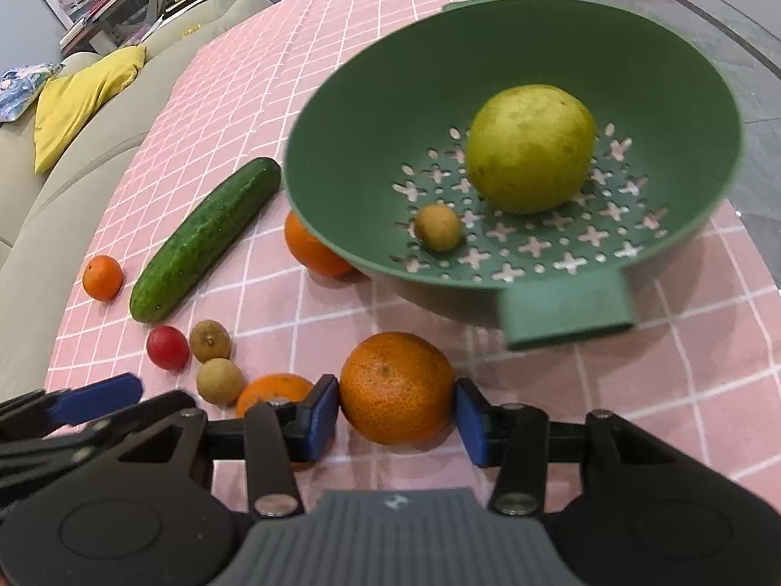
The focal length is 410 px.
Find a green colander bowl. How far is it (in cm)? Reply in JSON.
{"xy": [360, 142], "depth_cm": 21.8}
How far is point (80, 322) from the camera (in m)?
0.34
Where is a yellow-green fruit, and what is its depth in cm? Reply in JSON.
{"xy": [532, 147], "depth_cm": 16.6}
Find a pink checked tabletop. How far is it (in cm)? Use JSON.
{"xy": [676, 360], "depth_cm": 14.6}
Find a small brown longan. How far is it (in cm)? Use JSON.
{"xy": [437, 228], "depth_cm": 20.2}
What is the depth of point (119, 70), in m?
0.88
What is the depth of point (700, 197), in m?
0.13
